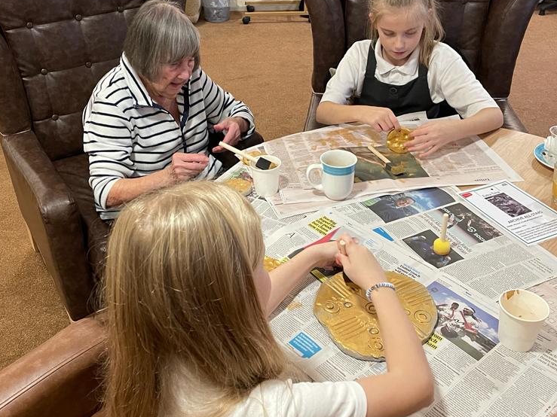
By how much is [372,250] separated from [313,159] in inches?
16.2

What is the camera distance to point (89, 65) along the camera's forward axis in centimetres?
197

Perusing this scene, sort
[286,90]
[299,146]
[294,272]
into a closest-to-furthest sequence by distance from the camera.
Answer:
1. [294,272]
2. [299,146]
3. [286,90]

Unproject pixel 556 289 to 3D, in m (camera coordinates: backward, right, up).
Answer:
(-1.13, 0.53, -0.15)

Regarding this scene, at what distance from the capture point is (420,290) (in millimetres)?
1112

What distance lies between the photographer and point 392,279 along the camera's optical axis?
1138mm

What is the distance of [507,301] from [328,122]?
927 mm

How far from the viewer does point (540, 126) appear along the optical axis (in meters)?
3.32

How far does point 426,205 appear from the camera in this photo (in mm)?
1377

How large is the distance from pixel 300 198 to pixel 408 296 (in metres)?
0.40

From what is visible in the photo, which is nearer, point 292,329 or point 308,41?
point 292,329

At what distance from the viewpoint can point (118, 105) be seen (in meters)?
1.59

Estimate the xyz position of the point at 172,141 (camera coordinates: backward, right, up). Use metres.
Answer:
(-1.73, -0.32, 0.20)

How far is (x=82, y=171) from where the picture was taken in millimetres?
1971

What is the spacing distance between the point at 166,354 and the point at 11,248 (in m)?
1.85

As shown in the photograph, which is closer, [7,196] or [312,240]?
[312,240]

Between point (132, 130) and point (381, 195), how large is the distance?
29.0 inches

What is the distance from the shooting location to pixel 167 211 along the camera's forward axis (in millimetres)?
763

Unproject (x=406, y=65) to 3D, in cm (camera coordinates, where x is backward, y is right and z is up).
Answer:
(-185, 41, 46)

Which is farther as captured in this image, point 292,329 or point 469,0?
point 469,0

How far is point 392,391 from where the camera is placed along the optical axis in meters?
0.88

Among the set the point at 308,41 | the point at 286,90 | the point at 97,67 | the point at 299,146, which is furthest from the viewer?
the point at 308,41

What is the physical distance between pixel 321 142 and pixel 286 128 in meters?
1.70
